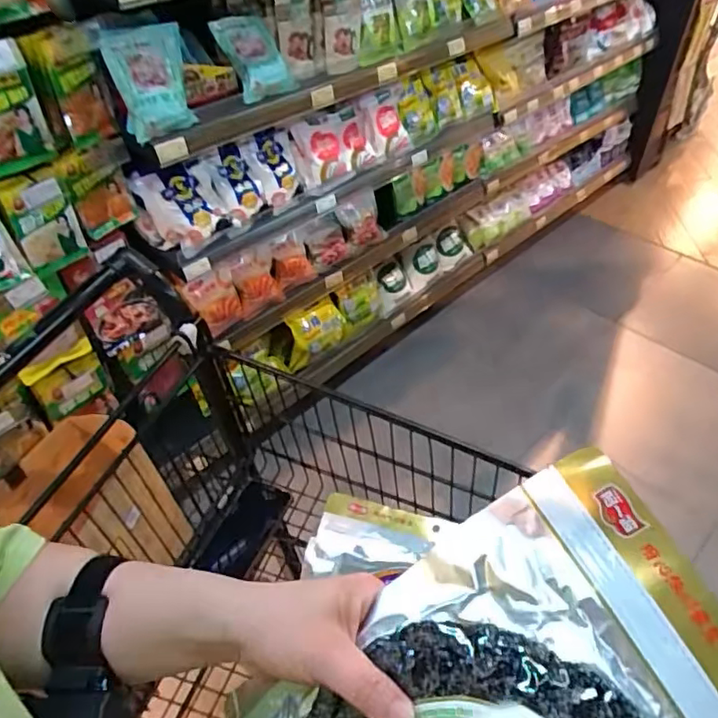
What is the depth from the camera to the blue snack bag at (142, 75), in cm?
117.8
